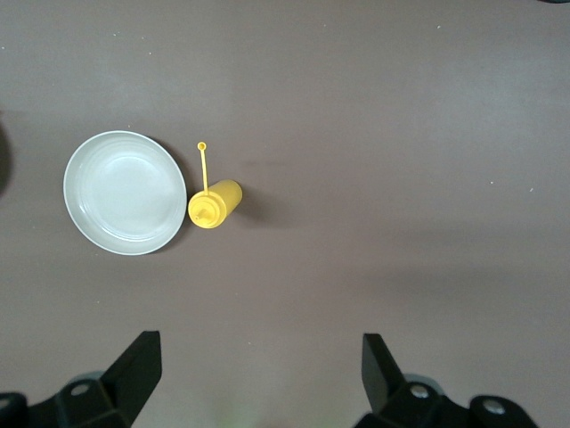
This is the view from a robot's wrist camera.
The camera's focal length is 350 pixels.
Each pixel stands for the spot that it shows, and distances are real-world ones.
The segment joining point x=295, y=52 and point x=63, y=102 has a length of 371 mm.
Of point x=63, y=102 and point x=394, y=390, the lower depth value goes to point x=394, y=390.
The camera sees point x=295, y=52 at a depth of 508 mm.
